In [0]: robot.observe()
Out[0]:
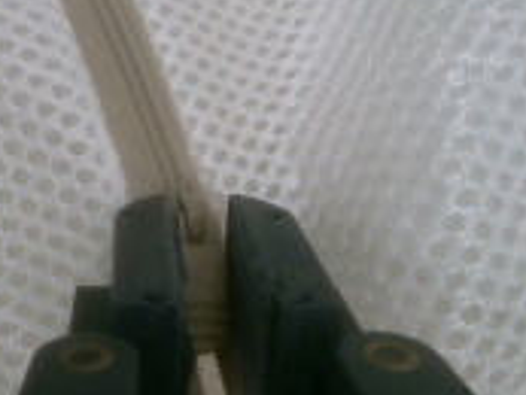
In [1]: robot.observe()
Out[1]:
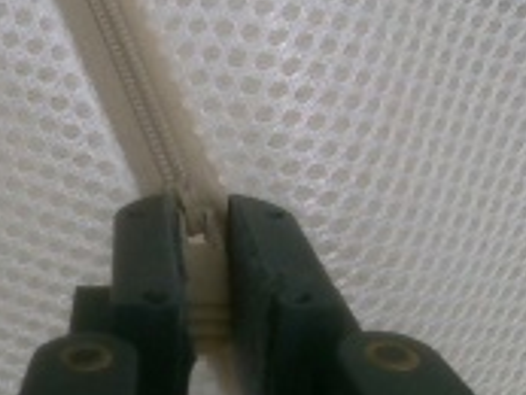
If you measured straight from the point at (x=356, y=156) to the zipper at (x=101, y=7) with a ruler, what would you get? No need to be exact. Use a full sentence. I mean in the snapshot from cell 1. The vector from the point at (x=356, y=156) to the zipper at (x=101, y=7) has a length of 5 cm.
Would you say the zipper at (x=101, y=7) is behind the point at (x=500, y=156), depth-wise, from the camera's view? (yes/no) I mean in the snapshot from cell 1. no
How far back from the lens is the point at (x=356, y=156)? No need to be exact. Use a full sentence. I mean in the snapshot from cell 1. Seen from the camera, the point at (x=356, y=156) lies at a depth of 11 cm.
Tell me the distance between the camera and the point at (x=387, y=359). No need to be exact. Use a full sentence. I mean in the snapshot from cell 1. From where the picture was taken, the point at (x=387, y=359) is about 7 cm away.
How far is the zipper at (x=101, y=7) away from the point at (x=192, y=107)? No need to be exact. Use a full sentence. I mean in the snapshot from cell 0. The zipper at (x=101, y=7) and the point at (x=192, y=107) are 2 cm apart.
